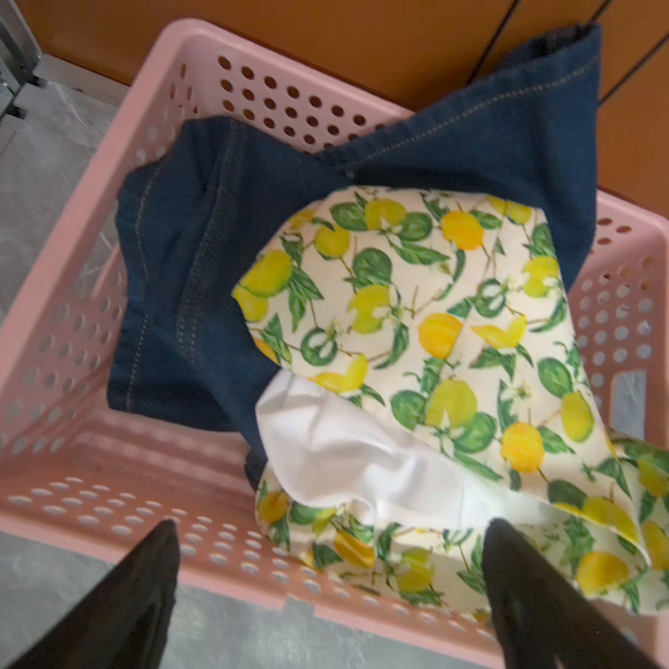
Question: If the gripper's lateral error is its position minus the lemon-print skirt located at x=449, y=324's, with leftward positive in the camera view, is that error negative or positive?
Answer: positive

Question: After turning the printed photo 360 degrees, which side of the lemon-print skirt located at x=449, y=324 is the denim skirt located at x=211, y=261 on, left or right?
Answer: left

